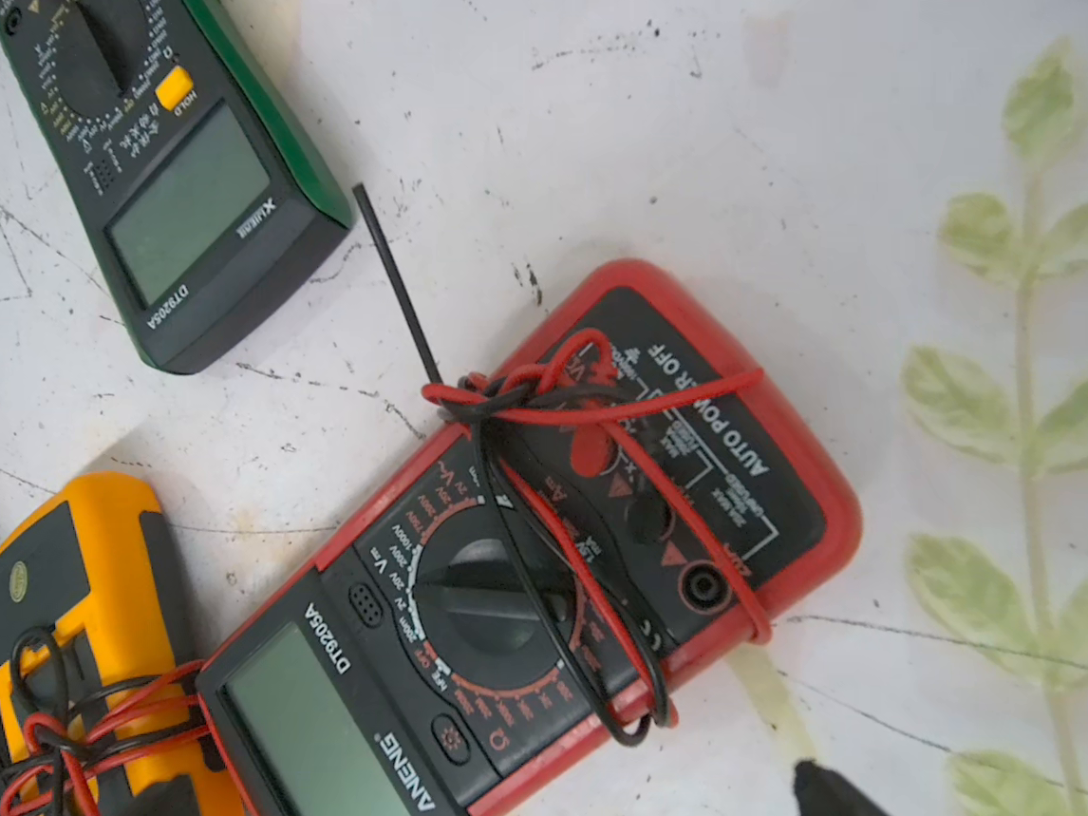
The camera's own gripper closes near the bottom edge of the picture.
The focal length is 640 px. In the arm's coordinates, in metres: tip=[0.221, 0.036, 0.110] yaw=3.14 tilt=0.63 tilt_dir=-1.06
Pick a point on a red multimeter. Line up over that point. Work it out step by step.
Red multimeter: pixel (519, 580)
Spot straight below the gripper: (573, 696)
Gap right in the image ≈ -0.012 m
Gap up in the image ≈ 0.026 m
Image right, in the arm's axes = (cos(yaw), sin(yaw)) = (cos(3.14), sin(3.14)) = (-1.000, 0.002)
Image up, in the arm's axes = (-sin(yaw), cos(yaw)) = (-0.002, -1.000)
Move = gap right × image right + gap up × image up = -0.012 × (-1.000, 0.002) + 0.026 × (-0.002, -1.000) = (0.012, -0.026) m
Goal = tip + move = (0.221, 0.036) + (0.012, -0.026) = (0.233, 0.010) m
Distance to move = √(0.012² + (-0.026)²) = 0.029 m
Lined up to begin with (within 0.02 m)? 0.029 ≥ 0.02, so no
